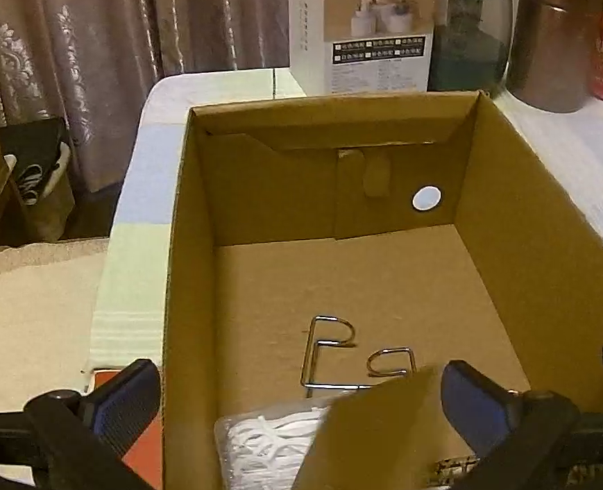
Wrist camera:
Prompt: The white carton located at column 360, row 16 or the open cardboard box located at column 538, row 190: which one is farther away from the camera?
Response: the white carton

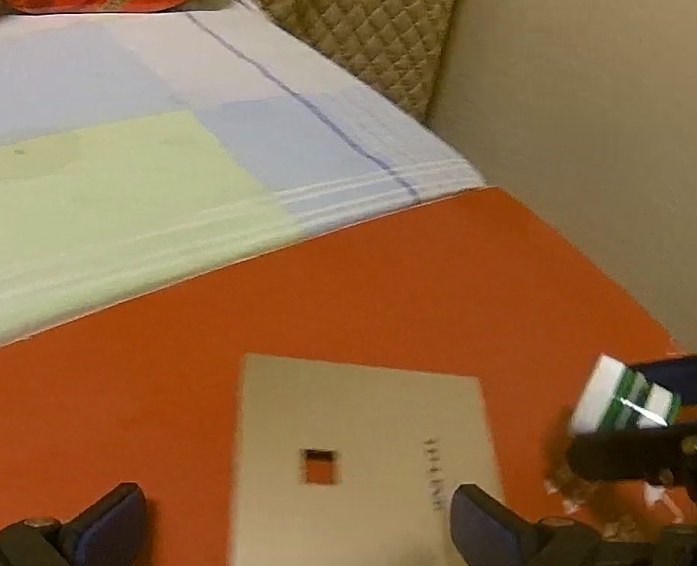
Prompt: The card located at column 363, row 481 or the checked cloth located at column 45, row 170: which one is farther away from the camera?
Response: the checked cloth

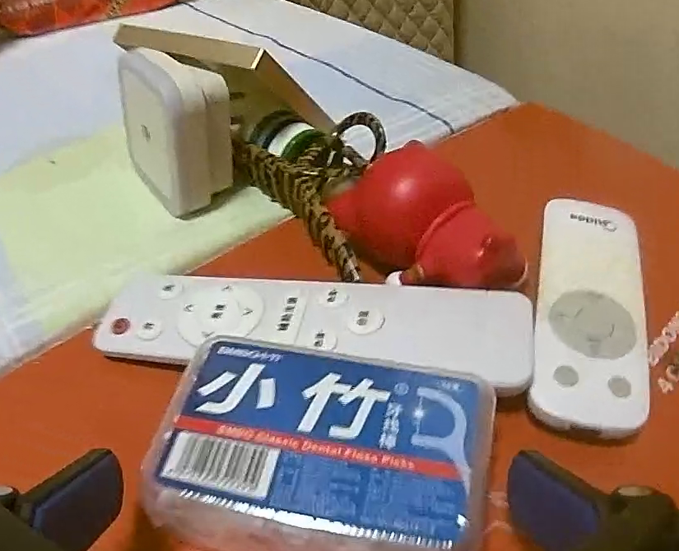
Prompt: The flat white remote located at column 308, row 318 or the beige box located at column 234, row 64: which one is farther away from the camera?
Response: the beige box

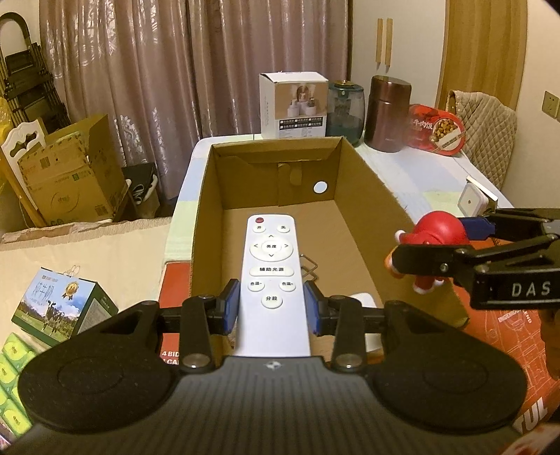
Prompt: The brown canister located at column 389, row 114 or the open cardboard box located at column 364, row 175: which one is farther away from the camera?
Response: the brown canister

